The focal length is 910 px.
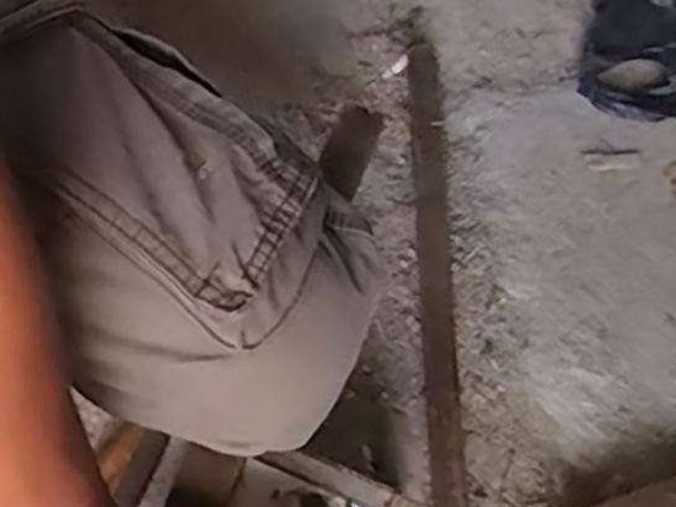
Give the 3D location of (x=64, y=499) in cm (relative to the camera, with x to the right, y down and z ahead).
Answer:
(-10.3, 9.2, 34.0)

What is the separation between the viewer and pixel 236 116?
401 mm

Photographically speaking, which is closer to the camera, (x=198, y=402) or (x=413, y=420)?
(x=198, y=402)

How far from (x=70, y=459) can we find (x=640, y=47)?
51.8 centimetres

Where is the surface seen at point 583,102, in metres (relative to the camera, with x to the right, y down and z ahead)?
(0.178, -0.112, 0.681)

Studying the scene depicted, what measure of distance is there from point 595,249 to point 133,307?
1.215ft

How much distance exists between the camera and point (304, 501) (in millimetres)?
499

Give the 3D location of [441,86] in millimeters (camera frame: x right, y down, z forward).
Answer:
(79, -131, 711)

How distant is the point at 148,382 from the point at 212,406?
0.030m

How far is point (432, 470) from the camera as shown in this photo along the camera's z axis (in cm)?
59.6

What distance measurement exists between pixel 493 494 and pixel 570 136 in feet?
0.850

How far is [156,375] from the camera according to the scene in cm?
38.6

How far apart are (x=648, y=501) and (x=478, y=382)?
0.127 m

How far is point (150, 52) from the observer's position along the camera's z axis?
0.411 metres

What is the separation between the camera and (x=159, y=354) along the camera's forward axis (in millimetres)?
379

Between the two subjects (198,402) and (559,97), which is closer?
(198,402)

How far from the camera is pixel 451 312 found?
2.056ft

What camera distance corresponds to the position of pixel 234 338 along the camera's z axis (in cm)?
37.3

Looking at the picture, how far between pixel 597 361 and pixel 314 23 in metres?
0.361

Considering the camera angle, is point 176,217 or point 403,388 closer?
point 176,217

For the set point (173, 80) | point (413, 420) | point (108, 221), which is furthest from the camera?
point (413, 420)

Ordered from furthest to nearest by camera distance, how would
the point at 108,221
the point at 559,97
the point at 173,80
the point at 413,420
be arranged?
1. the point at 559,97
2. the point at 413,420
3. the point at 173,80
4. the point at 108,221

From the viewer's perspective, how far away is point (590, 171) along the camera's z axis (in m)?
0.658
